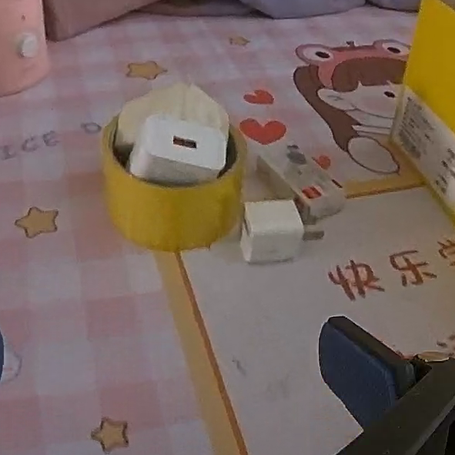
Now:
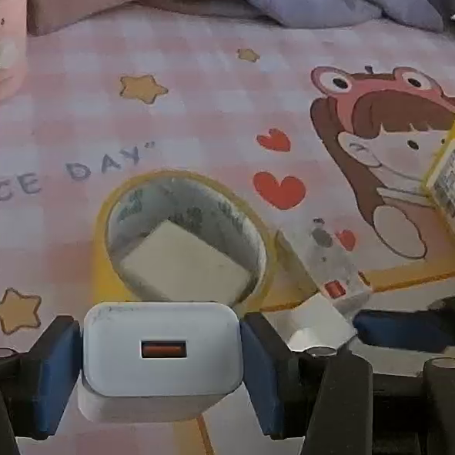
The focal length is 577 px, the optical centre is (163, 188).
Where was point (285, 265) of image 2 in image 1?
[263, 179]
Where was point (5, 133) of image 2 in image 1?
[31, 108]
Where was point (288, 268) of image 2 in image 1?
[268, 182]
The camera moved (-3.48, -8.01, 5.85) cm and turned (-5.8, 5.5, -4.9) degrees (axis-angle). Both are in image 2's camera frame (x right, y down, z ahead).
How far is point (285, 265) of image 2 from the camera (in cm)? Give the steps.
Same point in image 1: (263, 179)
Lens distortion: small
Without the rotation = (263, 179) rotated by (5.8, -5.5, 4.9) degrees = (210, 127)
Shift in y = 127 - 265 = -138 px
Pixels from centre = 127 - 188 = -61 px
Depth = (focal length × move down - pixels from centre × move ahead) / shift = (577 × (-8.01) - (-61) × 5.85) / (-138) = (-4621.77 - (-356.85)) / (-138) = -4264.92 / (-138) = 30.9 cm
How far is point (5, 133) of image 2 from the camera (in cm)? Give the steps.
Same point in image 1: (31, 108)
Lens distortion: too large to triangulate
Depth by eye ≈ 35.4 cm
